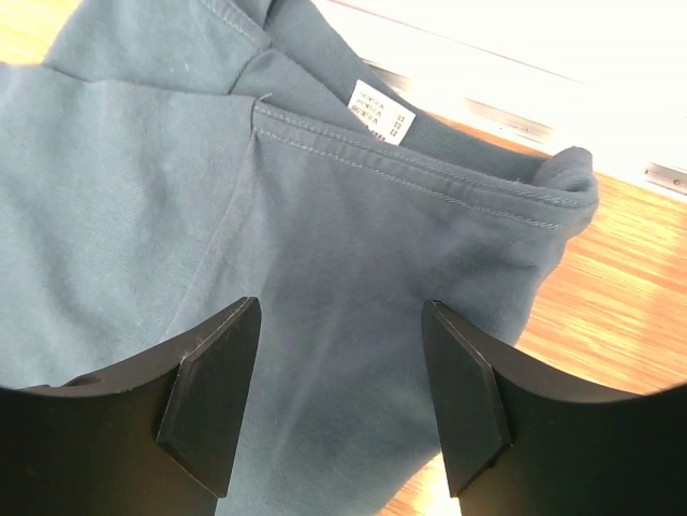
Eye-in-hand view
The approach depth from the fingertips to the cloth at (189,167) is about 2.2 in.
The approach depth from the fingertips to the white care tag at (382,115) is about 2.5 in.
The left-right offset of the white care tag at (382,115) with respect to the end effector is 0.7 in right.
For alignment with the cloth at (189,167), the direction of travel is left.
